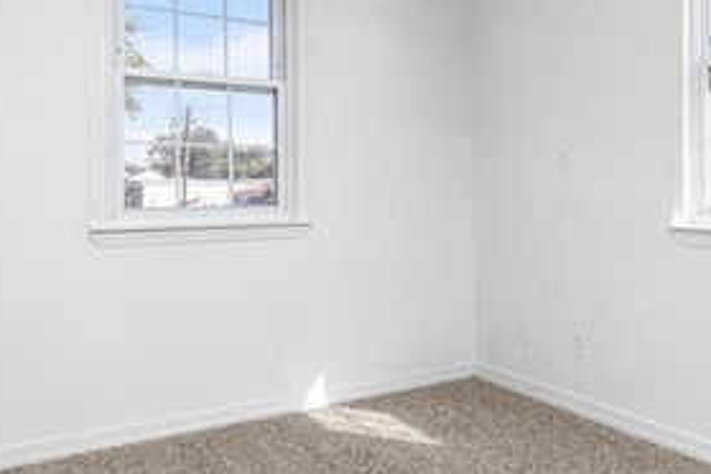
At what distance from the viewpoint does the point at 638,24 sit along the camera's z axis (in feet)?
11.2

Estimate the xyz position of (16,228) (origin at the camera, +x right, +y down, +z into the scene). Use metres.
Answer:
(-1.33, -0.05, 3.59)

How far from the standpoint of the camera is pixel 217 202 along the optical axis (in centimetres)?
411

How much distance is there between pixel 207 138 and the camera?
4.08 m

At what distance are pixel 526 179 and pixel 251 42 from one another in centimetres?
157

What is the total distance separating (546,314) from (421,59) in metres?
1.58

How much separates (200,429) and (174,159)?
1257 millimetres

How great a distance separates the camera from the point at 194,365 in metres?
3.99

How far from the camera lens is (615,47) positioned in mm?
3549

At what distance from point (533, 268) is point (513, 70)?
3.55 ft

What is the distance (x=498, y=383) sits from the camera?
4.50 meters

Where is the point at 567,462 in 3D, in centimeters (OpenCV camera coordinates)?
(87, 92, 324)

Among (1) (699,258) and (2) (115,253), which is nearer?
(1) (699,258)

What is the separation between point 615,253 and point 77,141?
241 cm

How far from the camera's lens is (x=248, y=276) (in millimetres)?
4093

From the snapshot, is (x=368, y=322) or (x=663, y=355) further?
(x=368, y=322)

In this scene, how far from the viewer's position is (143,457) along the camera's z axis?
365 centimetres

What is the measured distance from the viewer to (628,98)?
3492 millimetres

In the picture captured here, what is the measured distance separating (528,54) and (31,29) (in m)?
2.28

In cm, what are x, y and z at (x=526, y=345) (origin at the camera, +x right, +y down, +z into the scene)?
(93, 58, 428)

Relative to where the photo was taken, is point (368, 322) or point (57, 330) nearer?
point (57, 330)
